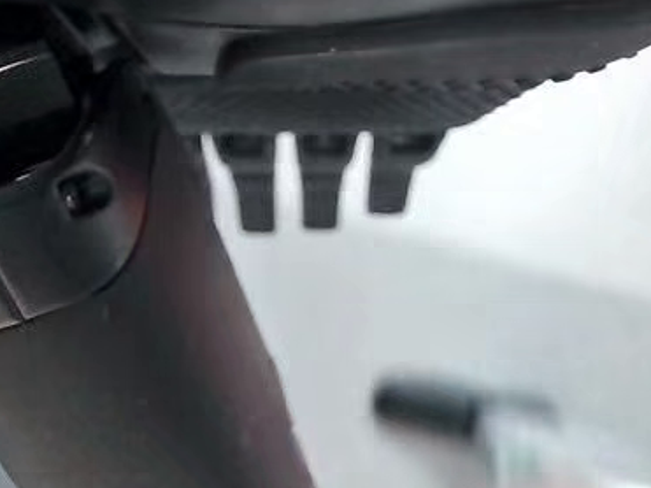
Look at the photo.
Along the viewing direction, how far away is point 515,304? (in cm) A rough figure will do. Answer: 65 cm
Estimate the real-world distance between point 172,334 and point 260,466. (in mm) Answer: 24 mm
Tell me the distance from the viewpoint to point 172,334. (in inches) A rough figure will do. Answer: 2 in
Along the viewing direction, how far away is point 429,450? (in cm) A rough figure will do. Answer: 58 cm
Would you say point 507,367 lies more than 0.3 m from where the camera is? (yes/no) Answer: yes
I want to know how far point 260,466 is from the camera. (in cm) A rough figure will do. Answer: 7 cm
